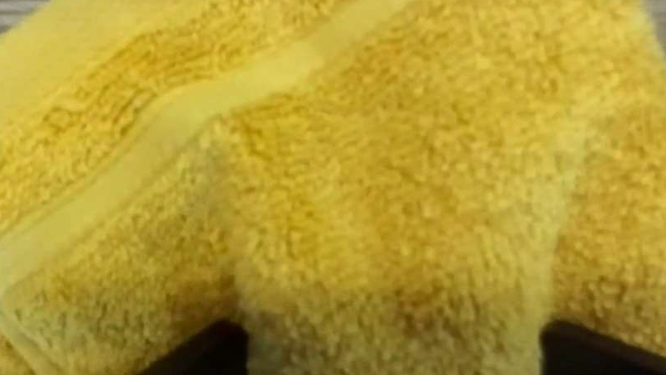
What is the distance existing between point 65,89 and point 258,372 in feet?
0.251

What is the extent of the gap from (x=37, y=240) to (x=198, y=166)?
4.0 centimetres

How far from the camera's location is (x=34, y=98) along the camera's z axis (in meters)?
0.131

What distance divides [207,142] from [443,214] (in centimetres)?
5.3

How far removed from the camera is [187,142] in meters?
0.129

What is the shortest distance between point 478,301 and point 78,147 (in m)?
0.094

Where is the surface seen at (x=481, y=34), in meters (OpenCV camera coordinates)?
(0.032, -0.033, 0.137)

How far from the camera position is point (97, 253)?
0.431ft

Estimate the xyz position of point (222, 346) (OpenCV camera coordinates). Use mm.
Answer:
(-23, 33, 124)

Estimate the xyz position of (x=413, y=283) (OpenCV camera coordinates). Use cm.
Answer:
(1.7, 2.1, 13.3)

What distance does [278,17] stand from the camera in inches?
5.35

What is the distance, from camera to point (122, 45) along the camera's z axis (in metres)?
0.133

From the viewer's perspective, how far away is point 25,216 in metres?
0.130

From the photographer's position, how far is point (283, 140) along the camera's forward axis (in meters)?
0.133

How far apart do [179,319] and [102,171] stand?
0.038 metres

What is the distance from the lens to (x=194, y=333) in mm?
132

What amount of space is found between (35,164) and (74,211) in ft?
0.045

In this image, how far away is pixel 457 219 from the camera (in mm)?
134
